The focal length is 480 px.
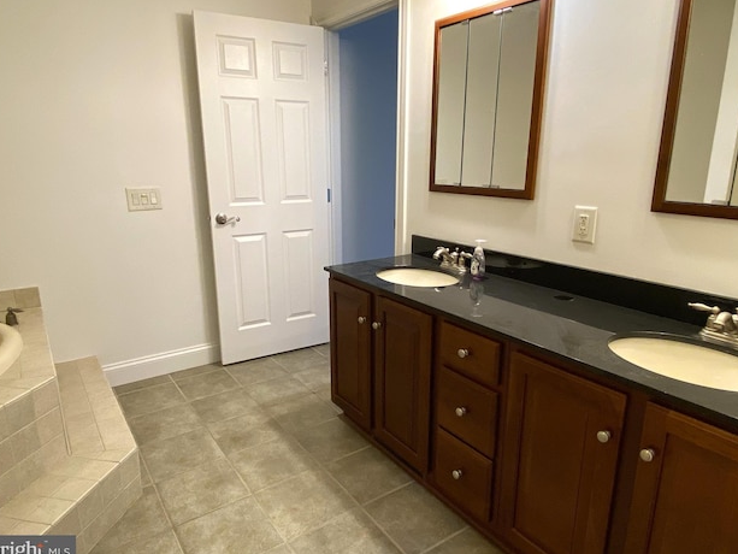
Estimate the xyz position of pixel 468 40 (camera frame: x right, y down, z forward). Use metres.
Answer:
(0.42, -0.99, 1.99)

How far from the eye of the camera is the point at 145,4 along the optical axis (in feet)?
7.99

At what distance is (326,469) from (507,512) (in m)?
0.79

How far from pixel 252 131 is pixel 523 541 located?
2.38 meters

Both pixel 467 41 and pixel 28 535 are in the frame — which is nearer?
pixel 28 535

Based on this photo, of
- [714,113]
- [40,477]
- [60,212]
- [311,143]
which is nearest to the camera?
[714,113]

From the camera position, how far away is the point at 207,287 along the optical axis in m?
2.92

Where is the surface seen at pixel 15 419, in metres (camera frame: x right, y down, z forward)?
(-1.13, 0.45, 1.51)

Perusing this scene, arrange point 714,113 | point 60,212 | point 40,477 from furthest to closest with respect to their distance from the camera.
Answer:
point 60,212 → point 40,477 → point 714,113

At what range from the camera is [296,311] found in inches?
123

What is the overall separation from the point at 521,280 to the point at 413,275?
0.48 meters

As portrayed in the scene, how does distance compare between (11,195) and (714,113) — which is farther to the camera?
(11,195)

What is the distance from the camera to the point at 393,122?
363 cm

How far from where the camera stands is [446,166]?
2205 millimetres

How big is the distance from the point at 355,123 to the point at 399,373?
213 centimetres

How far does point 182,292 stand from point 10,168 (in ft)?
3.37

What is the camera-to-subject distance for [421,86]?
7.34 feet

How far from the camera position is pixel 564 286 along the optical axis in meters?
1.76

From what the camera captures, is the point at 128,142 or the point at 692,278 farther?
the point at 128,142

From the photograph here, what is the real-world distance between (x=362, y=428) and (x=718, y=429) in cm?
146

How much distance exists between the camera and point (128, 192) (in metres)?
2.55

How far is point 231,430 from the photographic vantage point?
226cm

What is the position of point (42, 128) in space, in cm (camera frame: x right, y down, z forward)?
(-158, -72, 229)
